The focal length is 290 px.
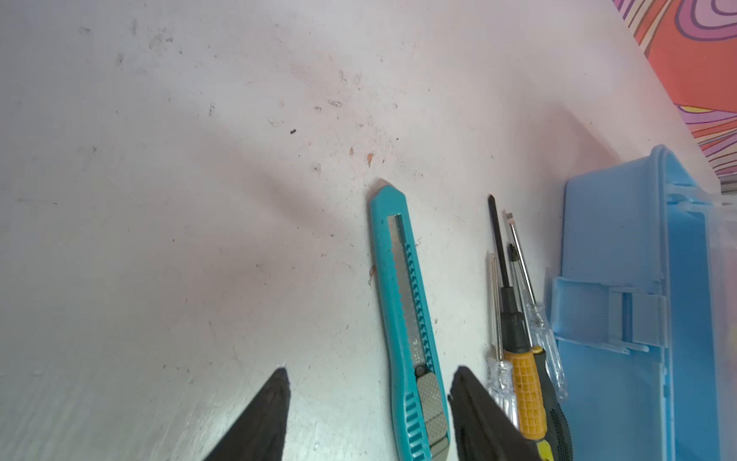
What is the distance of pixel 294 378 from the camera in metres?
0.140

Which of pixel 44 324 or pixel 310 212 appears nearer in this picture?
pixel 44 324

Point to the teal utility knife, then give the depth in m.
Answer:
[408,323], 0.168 m

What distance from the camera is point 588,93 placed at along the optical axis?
1.091 ft

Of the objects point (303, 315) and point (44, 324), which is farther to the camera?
point (303, 315)

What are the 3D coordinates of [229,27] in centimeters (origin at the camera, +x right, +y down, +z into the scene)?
(-6.8, -9.3, 13.8)

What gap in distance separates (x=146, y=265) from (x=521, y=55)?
326mm

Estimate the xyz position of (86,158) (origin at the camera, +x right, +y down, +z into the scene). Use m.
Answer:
(-0.108, -0.026, 0.108)

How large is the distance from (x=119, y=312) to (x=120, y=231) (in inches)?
1.15

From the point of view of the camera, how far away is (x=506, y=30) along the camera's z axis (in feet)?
0.845

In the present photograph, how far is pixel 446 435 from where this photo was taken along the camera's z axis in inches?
6.57

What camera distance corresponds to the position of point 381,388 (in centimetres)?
16.5

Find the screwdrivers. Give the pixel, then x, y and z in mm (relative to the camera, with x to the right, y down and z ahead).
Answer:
(526,384), at (110, 100, 200)

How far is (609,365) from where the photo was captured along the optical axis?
8.33 inches

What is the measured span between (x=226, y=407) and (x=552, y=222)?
11.18 inches

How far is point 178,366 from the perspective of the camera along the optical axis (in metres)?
0.118

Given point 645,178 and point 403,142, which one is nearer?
point 403,142

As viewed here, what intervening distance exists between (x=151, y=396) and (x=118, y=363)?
0.017 metres

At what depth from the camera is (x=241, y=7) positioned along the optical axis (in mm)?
141
